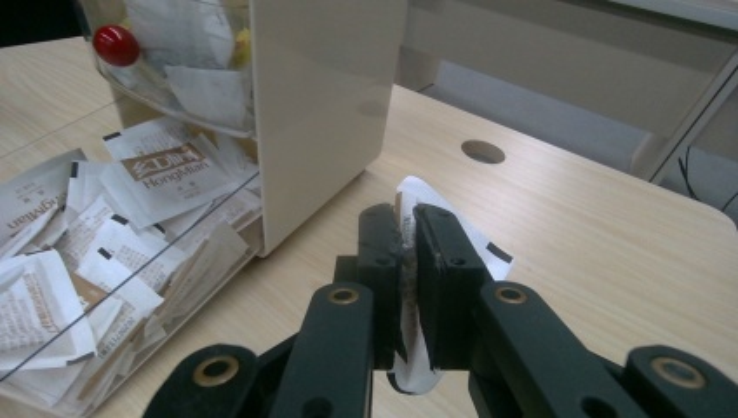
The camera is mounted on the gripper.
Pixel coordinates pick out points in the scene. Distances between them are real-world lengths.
Report the point-to-point distance between the spot at pixel [690, 72] and the spot at pixel [112, 63]. Tell me briefly. Answer: Roughly 58.2 inches in a straight line.
what is distance of the spot at pixel [112, 63] to the camera
Tell me briefly. Answer: Looks like 6.6 inches.
The spot at pixel [589, 84] closer than 20 inches to the lens? (Y/N) Answer: N
the depth at the spot at pixel [690, 72]? Tell me briefly. Answer: 44.2 inches from the camera.
